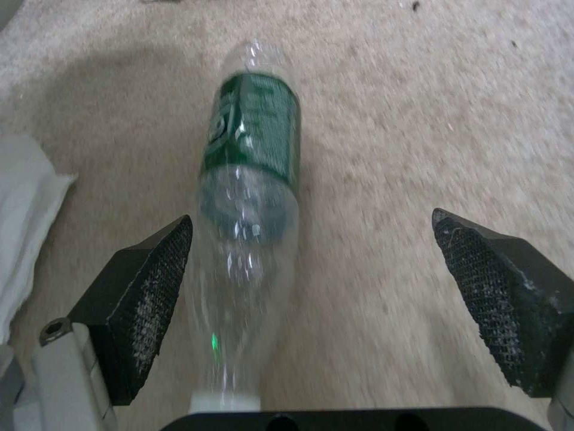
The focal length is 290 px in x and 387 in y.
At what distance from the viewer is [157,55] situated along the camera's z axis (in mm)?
299

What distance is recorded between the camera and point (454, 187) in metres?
0.211

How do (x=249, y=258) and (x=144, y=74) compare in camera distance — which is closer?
(x=249, y=258)

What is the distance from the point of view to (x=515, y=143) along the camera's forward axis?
22.6 centimetres

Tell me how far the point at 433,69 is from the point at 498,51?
68 mm

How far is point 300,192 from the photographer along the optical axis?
0.708 ft

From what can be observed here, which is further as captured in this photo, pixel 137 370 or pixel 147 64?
pixel 147 64

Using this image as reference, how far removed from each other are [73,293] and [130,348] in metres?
0.154

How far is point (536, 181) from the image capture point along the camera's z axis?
0.690 ft

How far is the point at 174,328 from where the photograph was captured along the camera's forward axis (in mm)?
181

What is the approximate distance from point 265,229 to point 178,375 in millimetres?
86

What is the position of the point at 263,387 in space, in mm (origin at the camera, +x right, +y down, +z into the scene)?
(-14, 73, 162)

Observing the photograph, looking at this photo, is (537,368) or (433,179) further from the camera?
(433,179)

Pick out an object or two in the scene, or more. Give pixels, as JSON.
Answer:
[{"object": "clear green-labelled plastic bottle", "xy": [251, 197]}]

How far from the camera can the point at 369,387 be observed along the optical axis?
160mm

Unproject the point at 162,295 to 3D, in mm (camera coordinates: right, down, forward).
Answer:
(-42, 20, 96)

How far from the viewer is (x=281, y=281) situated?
16.1 centimetres

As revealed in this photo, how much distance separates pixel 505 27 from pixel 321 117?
0.213 metres
